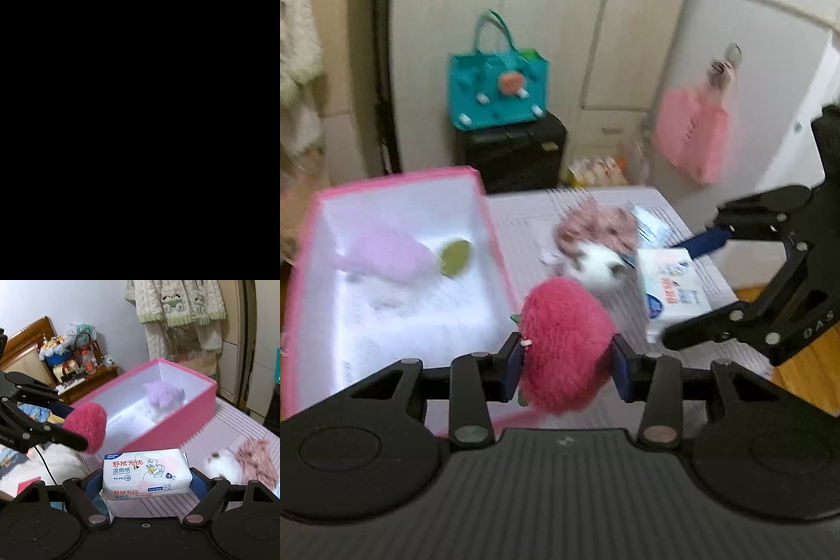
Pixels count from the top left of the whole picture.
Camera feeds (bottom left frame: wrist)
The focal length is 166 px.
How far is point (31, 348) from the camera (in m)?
0.874
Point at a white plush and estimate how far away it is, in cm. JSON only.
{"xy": [223, 466], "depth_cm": 23.0}
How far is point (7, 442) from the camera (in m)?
0.103
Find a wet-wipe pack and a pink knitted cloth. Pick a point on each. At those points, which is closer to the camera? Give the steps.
Wet-wipe pack: pixel (146, 473), depth ≈ 13.8 cm
Pink knitted cloth: pixel (257, 462), depth ≈ 23.0 cm
Compare the depths: 13.8 < 23.0
Closer to the camera: wet-wipe pack
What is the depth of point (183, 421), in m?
0.308
